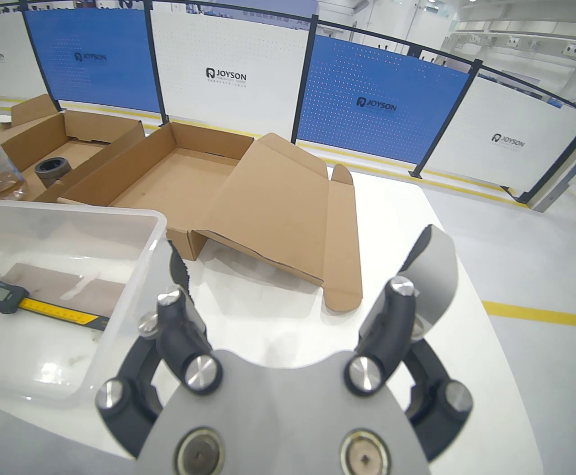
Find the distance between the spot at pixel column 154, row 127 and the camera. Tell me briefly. 2.30 meters or so.
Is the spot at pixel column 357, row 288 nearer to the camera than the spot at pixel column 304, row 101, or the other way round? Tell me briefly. The spot at pixel column 357, row 288, by the look of it.
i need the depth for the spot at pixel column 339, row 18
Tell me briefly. About 2.22 meters from the camera.
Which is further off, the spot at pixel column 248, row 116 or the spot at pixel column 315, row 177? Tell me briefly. I think the spot at pixel column 248, row 116.
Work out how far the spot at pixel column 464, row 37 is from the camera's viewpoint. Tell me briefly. Around 2.23 meters.
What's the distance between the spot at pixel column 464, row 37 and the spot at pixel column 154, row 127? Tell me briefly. ~3.67 meters
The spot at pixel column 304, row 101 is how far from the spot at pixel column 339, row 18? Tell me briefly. About 1.14 meters.
